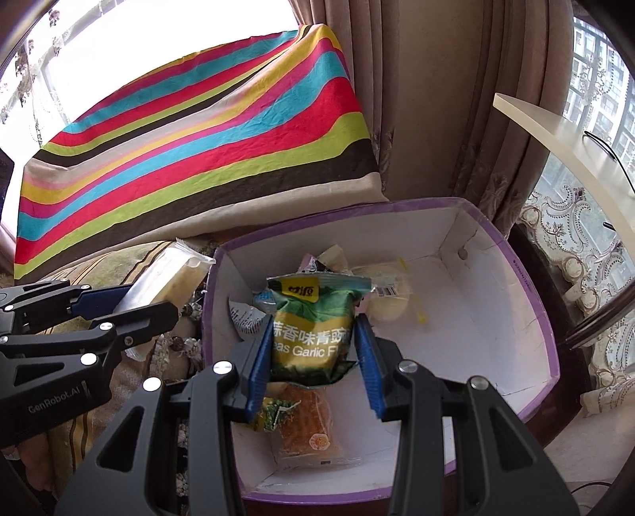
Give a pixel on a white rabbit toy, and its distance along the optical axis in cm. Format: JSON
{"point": null, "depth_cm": null}
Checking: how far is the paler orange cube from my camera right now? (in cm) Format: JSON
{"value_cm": null}
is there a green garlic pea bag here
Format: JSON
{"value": true}
